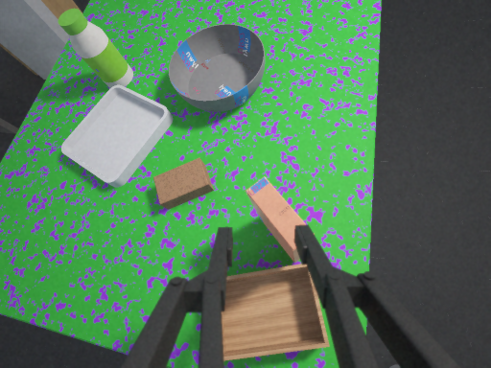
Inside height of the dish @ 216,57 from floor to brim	37 millimetres
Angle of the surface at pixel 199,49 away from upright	19°
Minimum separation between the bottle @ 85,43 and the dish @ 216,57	87 millimetres
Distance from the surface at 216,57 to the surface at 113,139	187 millimetres
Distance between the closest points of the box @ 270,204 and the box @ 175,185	66 millimetres
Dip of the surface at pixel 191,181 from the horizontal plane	0°
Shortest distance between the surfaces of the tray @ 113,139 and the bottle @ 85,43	10 millimetres
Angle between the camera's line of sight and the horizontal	66°
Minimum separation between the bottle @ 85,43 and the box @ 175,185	185 millimetres
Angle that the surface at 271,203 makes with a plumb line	90°
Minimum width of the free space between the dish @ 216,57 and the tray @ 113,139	26 millimetres
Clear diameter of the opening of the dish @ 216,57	124 millimetres
